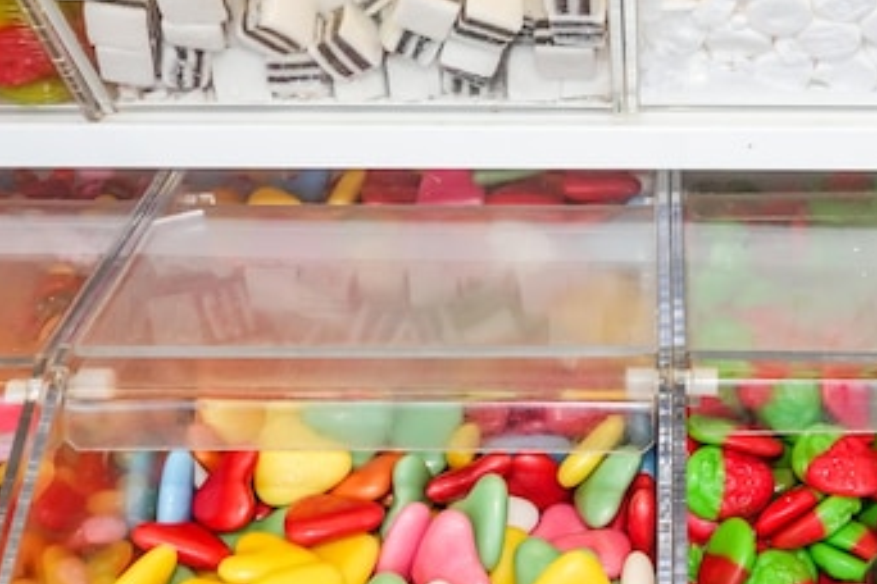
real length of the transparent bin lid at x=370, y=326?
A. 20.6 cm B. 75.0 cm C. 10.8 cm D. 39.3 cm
A. 20.6 cm
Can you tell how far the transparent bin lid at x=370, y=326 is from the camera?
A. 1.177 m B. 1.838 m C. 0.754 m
C. 0.754 m
